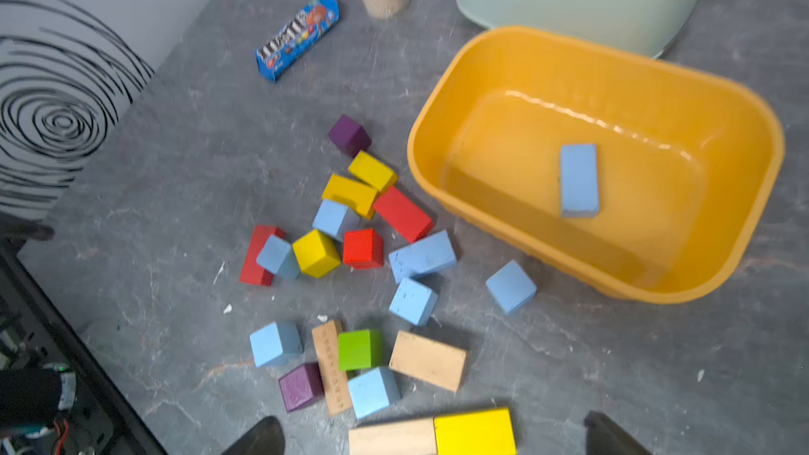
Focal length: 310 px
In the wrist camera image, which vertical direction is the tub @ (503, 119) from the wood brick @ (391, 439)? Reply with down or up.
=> up
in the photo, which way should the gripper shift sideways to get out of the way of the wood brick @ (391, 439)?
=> right
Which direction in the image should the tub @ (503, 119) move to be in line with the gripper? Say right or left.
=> left
